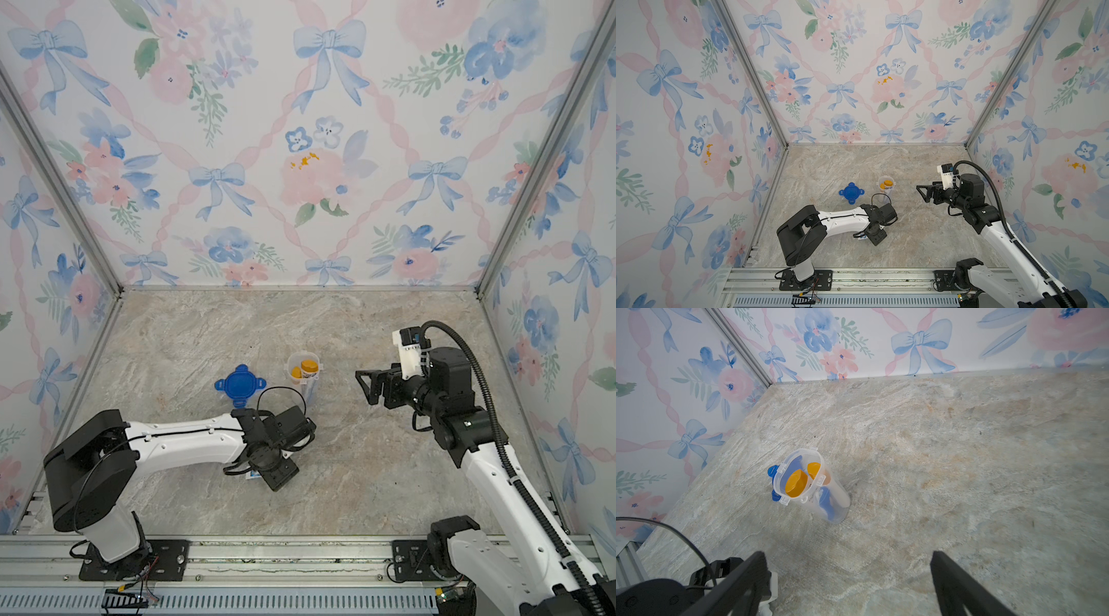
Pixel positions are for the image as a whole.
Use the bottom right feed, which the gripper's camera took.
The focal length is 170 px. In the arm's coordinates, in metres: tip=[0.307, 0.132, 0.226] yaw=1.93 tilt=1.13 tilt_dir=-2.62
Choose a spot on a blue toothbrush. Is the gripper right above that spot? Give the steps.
Blue toothbrush: at (827, 502)
Where the gripper would land: (899, 585)
Gap right in the picture ≈ -0.087 m
Gap up in the picture ≈ 0.099 m
Picture right, in the arm's axes = (cos(yaw), sin(yaw)) = (cos(1.93), sin(1.93)) = (-0.352, 0.936)
Picture up, in the arm's axes = (-sin(yaw), cos(yaw)) = (-0.936, -0.352)
Move = gap right · picture right + gap up · picture up = -0.087 · (-0.352, 0.936) + 0.099 · (-0.936, -0.352) = (-0.062, -0.116) m
Target = tip + move = (0.307, 0.132) + (-0.062, -0.116) = (0.245, 0.016) m
Distance to move = √((-0.062)² + (-0.116)²) = 0.132 m
Lined up (within 0.02 m)? 0.132 ≥ 0.02, so no
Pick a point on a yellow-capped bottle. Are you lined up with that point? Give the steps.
Yellow-capped bottle: at (797, 482)
Where the gripper would land: (899, 585)
Gap right in the picture ≈ -0.126 m
Gap up in the picture ≈ 0.121 m
Picture right, in the arm's axes = (cos(yaw), sin(yaw)) = (cos(1.93), sin(1.93)) = (-0.352, 0.936)
Picture up, in the arm's axes = (-sin(yaw), cos(yaw)) = (-0.936, -0.352)
Move = gap right · picture right + gap up · picture up = -0.126 · (-0.352, 0.936) + 0.121 · (-0.936, -0.352) = (-0.069, -0.161) m
Target = tip + move = (0.307, 0.132) + (-0.069, -0.161) = (0.238, -0.029) m
Distance to move = √((-0.069)² + (-0.161)²) = 0.175 m
Lined up (within 0.02 m)? 0.175 ≥ 0.02, so no
